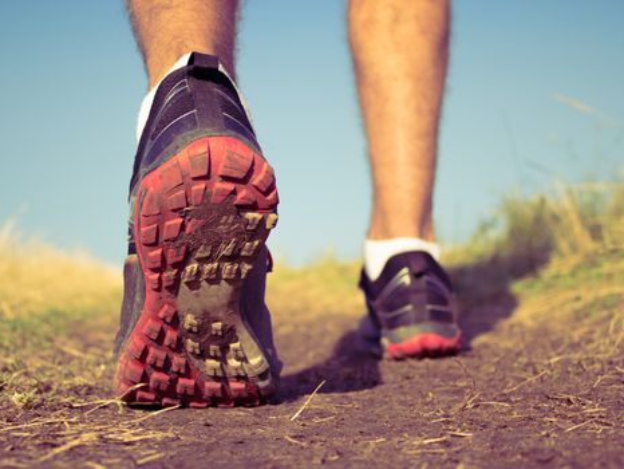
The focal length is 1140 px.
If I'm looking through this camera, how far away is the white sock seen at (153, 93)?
The depth is 797 mm.

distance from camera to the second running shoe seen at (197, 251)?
About 715 mm.

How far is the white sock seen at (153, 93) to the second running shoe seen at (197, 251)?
Somewhere around 142 mm.

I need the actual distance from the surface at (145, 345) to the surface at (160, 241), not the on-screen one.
Best guess: 74 mm.

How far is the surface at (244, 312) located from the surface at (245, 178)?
Roughly 104 mm in a straight line.

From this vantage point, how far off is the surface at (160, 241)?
About 713 mm.

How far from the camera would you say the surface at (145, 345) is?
The surface at (145, 345) sits about 741 mm away.

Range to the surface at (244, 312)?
I'd estimate 758 mm.

